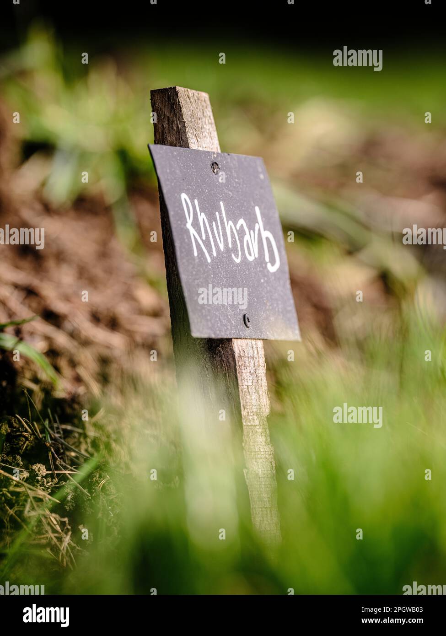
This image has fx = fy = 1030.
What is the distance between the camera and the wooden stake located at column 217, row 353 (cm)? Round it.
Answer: 55 centimeters
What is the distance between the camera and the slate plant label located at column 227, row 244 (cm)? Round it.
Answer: 55 centimeters
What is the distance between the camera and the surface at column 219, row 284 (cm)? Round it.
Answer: 54 centimeters
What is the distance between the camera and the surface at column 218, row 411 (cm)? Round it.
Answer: 55 centimeters
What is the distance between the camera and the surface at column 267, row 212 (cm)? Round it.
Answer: 59 centimeters
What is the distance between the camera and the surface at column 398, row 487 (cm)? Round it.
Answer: 47 centimeters
